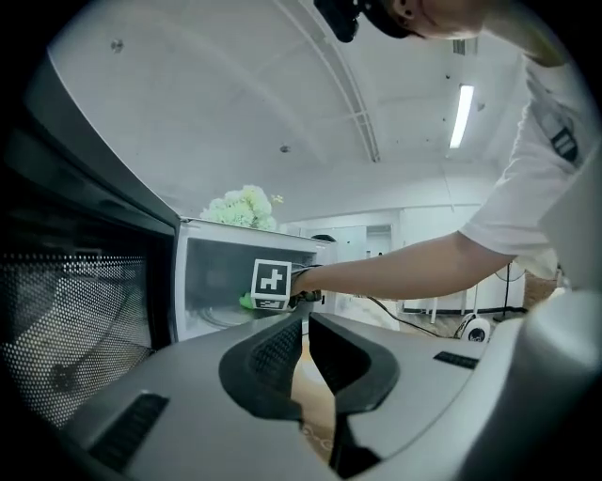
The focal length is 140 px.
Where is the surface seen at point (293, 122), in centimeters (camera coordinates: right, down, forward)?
(-17.7, -233.6, 230.3)

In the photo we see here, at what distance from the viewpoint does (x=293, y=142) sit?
282.8 cm

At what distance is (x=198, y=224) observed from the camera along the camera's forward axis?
0.205 m

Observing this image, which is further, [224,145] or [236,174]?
[236,174]

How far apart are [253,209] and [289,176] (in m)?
4.353

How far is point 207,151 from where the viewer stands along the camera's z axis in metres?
2.800

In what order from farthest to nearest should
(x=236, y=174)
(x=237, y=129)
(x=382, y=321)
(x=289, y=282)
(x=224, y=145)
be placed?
(x=236, y=174) → (x=224, y=145) → (x=237, y=129) → (x=382, y=321) → (x=289, y=282)

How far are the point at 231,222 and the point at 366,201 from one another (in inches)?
133.11

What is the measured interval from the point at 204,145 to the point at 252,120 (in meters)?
1.407

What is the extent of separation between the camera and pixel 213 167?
3369 mm

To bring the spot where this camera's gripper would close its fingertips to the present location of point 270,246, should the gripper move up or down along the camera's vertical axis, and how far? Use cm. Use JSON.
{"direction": "up", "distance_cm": 4.2}

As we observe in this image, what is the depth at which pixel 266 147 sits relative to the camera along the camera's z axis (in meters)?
2.943

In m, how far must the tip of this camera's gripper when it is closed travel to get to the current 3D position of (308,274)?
0.156

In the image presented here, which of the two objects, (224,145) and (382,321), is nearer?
(382,321)

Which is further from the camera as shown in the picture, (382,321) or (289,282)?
(382,321)

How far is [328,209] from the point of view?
3.560 meters

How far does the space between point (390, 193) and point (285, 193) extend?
291.0 centimetres

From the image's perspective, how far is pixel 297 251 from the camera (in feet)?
1.070

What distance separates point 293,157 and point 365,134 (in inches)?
71.05

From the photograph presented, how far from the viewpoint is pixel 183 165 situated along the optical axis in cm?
302.8

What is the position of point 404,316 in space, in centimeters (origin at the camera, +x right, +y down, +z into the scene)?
(199.0, 146.8, 223.3)

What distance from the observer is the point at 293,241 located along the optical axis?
12.36 inches

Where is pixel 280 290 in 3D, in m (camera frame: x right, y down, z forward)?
(-0.036, 0.081, 0.224)

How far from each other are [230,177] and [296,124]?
2.602 m

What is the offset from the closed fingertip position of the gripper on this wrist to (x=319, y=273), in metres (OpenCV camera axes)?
(0.022, 0.007, 0.145)

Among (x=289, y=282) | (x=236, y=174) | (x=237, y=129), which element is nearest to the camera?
(x=289, y=282)

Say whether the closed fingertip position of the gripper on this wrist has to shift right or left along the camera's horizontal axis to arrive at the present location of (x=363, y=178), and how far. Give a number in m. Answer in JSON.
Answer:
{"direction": "right", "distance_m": 1.471}
